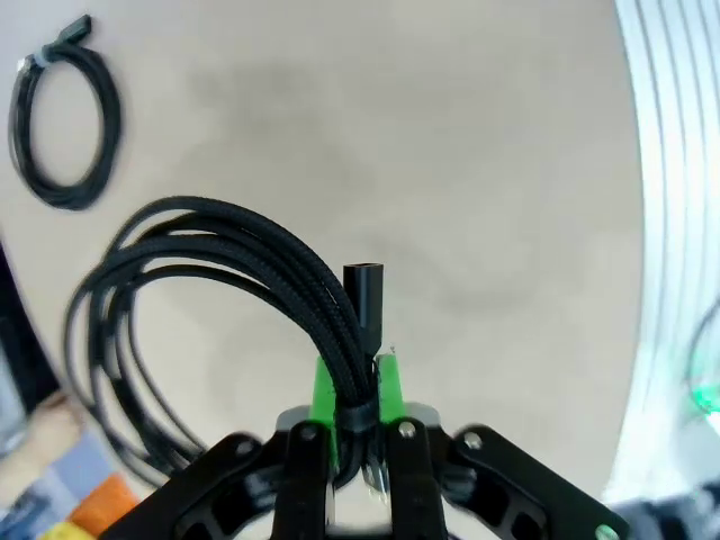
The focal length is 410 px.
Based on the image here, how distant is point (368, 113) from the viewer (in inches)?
9.12

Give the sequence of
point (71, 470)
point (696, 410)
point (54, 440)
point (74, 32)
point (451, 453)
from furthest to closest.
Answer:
point (71, 470) → point (54, 440) → point (696, 410) → point (74, 32) → point (451, 453)

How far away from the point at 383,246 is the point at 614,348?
0.614 ft

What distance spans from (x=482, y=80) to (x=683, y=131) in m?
0.283

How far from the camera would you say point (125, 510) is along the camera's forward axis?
122.8 cm

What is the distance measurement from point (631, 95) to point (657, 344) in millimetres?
340

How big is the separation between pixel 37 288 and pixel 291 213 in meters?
0.325

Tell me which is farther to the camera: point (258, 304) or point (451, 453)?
point (258, 304)

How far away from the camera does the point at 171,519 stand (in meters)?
0.073

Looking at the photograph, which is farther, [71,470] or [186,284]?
[71,470]

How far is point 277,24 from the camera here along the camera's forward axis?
0.717ft

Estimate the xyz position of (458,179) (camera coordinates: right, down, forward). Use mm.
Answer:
(60, -59, 237)

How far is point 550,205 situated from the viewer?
0.231 m

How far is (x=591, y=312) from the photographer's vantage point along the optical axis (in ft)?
0.824

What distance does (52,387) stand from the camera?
53.1cm

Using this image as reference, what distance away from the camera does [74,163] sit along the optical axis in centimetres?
28.3

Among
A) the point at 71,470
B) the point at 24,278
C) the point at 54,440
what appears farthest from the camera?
the point at 71,470

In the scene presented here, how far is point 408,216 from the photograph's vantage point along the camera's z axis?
25.2 centimetres

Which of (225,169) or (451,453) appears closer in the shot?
(451,453)

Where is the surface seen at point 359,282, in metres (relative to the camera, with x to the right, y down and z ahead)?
(0.000, 0.002, 0.138)

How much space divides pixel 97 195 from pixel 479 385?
34.3 centimetres

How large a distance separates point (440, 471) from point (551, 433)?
25.4cm

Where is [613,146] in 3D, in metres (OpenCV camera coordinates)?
(0.157, -0.080, 0.209)
